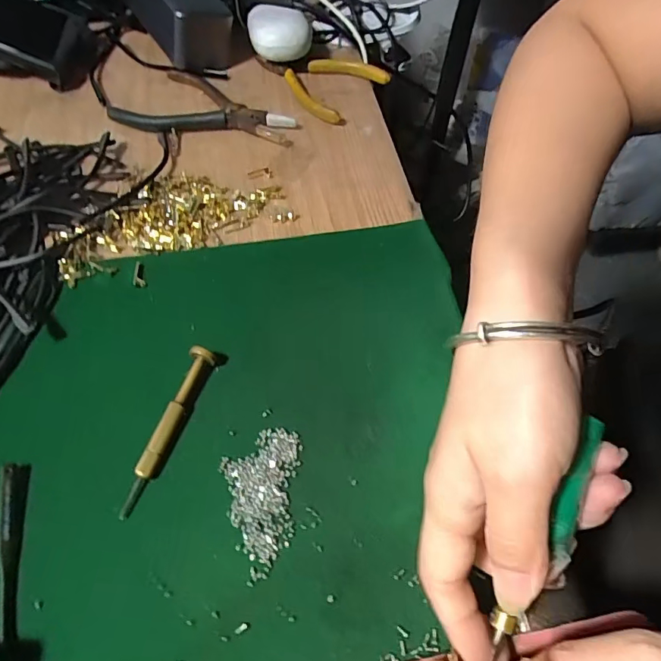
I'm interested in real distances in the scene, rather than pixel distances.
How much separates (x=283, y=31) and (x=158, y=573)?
0.42m

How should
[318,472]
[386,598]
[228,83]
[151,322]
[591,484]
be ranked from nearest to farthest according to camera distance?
1. [591,484]
2. [386,598]
3. [318,472]
4. [151,322]
5. [228,83]

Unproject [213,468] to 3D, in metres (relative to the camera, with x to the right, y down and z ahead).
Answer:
(-0.062, 0.073, 0.248)

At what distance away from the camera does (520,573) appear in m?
0.16

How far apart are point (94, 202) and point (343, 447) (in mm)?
256

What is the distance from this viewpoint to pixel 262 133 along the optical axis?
15.16 inches

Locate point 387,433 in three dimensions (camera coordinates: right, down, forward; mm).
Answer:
(31, 56, 257)

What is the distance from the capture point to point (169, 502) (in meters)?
0.24

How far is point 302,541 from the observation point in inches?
9.03

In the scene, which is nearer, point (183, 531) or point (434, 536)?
point (434, 536)

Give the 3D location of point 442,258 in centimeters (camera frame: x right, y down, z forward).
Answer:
(7.6, -4.9, 32.1)

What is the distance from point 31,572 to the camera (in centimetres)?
22.3

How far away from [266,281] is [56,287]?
5.40 inches

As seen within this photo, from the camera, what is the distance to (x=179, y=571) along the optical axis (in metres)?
0.22

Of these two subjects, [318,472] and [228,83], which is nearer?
[318,472]

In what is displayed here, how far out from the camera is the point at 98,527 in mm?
236

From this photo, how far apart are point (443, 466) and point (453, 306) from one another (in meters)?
0.15

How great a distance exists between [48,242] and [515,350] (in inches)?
12.58

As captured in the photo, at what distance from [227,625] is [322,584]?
4.6cm

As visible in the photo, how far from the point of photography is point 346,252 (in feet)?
1.08

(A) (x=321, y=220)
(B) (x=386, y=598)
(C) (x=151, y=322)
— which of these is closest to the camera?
(B) (x=386, y=598)

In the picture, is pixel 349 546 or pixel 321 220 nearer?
pixel 349 546

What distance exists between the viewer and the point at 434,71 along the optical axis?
4.355 ft
